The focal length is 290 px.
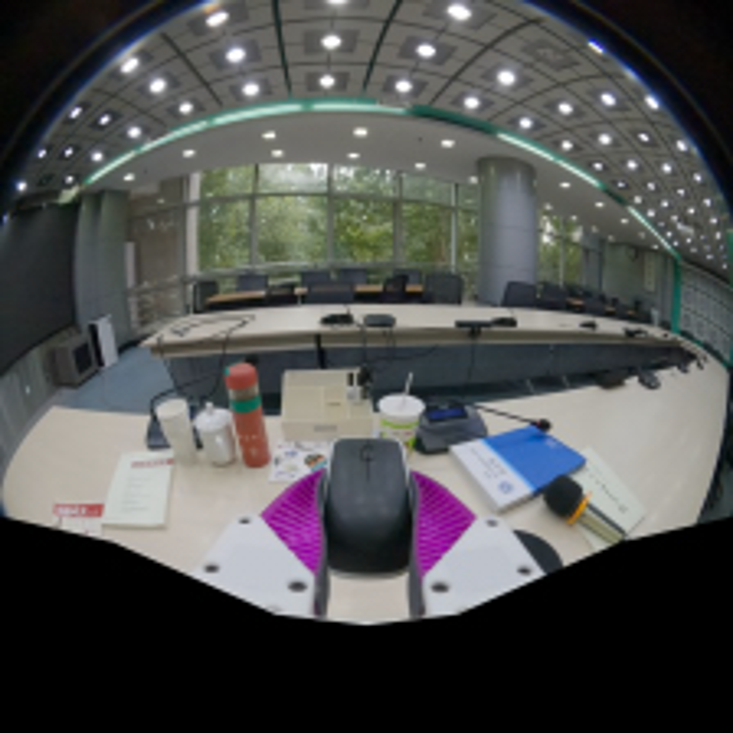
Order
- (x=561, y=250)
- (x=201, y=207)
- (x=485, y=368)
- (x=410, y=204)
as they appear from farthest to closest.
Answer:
(x=561, y=250), (x=410, y=204), (x=201, y=207), (x=485, y=368)

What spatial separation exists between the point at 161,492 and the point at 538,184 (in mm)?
6240

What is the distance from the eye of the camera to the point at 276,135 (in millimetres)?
2762

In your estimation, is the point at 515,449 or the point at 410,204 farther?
the point at 410,204

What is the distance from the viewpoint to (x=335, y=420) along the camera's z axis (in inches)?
26.48

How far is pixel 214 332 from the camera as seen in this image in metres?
1.681

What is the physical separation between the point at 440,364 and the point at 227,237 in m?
4.567

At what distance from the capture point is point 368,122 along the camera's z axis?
258.8 cm

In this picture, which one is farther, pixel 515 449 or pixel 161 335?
pixel 161 335

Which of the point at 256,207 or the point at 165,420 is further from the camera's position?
the point at 256,207

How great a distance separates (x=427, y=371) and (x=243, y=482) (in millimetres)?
1942

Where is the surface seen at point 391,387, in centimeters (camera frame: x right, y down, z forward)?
(19.2, 17.7, 228.1)

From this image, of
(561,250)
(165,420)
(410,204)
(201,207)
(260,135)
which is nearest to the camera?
(165,420)

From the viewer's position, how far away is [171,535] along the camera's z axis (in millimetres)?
349

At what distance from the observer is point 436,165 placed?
3.959m

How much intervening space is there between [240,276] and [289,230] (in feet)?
4.663

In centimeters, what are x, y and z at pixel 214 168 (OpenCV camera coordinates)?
(-257.8, -332.7, 341.0)

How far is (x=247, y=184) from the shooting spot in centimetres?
416.5

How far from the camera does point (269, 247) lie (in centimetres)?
479.2

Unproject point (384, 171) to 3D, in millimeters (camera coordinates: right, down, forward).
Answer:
(342, -3789, 4666)

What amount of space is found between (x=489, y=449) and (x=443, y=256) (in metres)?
5.745

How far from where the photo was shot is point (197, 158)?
2849mm

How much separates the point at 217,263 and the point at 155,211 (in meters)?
1.880
